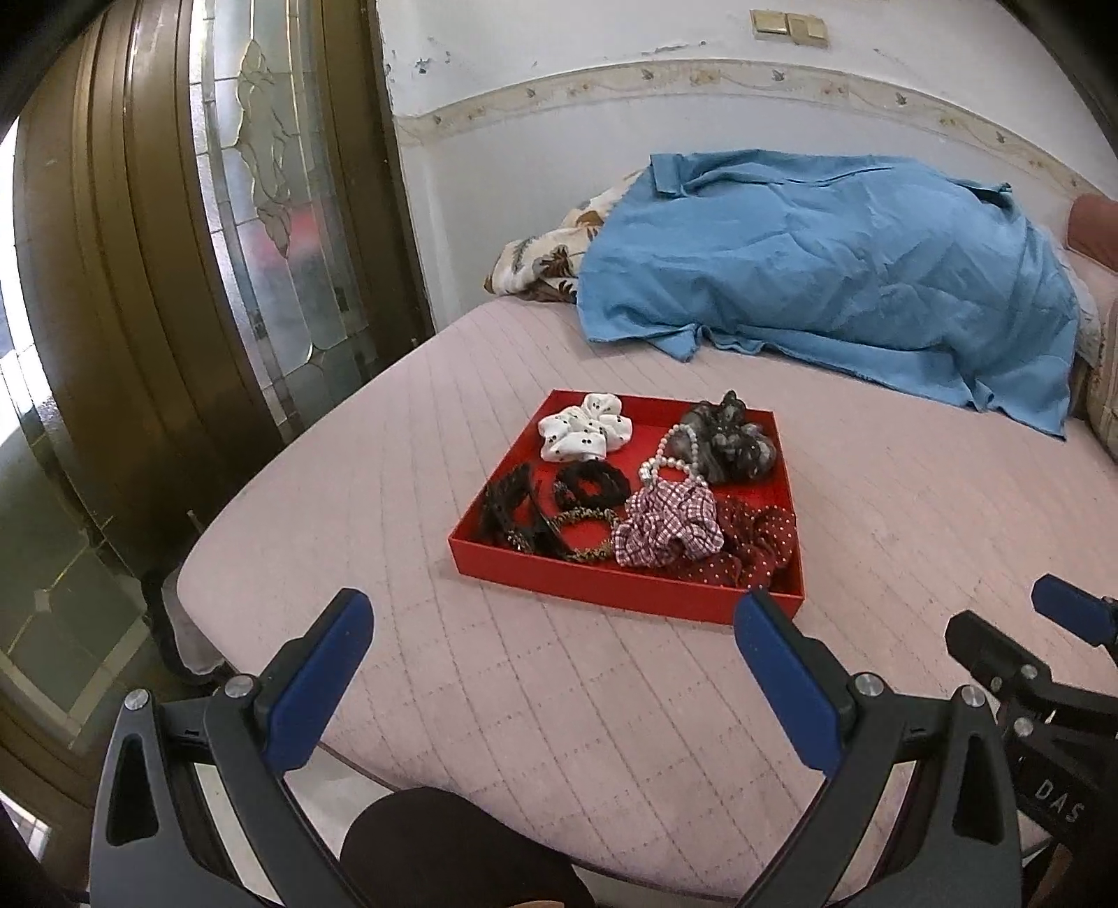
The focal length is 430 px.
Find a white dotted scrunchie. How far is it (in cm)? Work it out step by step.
Pixel: (585, 435)
Edges: (540, 455), (620, 413)
Size in pixels = √((620 - 540)² + (455 - 413)²) = 90 px
Actual size ≈ 8.8 cm
Distance = focal length · actual size / size in pixels = 430 · 8.8 / 90 = 42.0 cm
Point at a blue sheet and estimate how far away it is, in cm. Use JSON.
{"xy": [825, 273], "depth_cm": 50.8}
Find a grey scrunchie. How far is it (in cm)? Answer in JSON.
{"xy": [731, 437], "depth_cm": 34.7}
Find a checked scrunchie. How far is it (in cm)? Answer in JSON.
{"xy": [669, 524], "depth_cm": 25.0}
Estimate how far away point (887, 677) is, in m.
0.192
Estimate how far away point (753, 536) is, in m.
0.274
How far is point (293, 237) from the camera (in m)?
0.732
